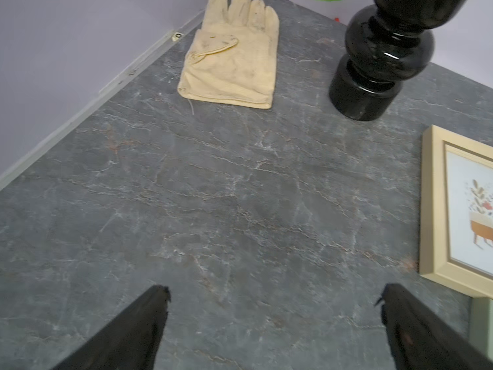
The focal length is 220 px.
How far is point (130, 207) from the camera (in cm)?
23.2
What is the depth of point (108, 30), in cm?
30.0
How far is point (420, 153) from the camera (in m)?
0.305
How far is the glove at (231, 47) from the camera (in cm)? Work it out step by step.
True size ≈ 13.0 cm
Endpoints: (192, 42), (276, 53)
Size in pixels = √((276 - 192)² + (53 - 42)²) = 85 px
Distance = focal length · true size / size in pixels = 220 · 13.0 / 85 = 33.6 cm
